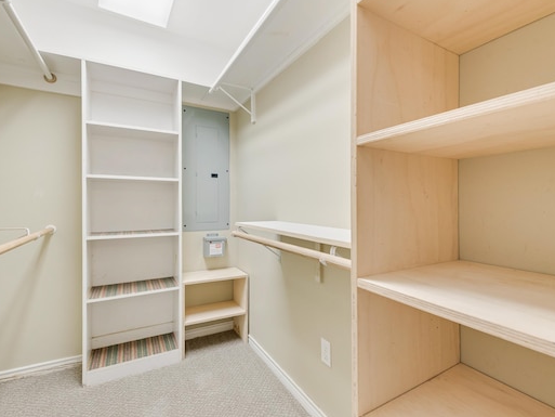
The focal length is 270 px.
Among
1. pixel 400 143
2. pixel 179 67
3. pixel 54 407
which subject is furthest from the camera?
pixel 179 67

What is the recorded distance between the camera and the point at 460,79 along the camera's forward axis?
86 centimetres

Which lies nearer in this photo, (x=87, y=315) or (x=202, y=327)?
(x=87, y=315)

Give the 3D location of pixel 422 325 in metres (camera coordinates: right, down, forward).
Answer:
(0.44, 0.35, 0.81)

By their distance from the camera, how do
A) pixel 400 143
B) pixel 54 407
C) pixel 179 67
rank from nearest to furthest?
pixel 400 143 < pixel 54 407 < pixel 179 67

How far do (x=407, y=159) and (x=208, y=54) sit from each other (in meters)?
2.22

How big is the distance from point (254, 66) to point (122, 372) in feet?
7.96

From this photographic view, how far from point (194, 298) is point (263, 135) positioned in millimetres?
1636

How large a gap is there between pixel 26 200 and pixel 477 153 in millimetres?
2729

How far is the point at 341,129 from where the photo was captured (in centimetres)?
139

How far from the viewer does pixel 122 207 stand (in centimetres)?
227

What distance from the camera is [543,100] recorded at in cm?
39

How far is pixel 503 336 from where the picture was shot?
446 millimetres

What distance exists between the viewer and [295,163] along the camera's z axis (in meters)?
1.79

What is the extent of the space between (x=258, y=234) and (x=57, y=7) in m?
2.18

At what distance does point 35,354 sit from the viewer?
2069mm

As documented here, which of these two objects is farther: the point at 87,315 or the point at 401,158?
the point at 87,315

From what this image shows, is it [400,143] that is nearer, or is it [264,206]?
[400,143]

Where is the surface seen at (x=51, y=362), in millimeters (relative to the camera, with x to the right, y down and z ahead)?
(-1706, 1156, 2106)

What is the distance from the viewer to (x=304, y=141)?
5.57 ft

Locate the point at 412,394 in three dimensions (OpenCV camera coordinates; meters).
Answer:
(0.38, 0.52, 0.77)

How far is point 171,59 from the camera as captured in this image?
223 cm

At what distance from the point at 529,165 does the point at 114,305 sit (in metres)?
2.72
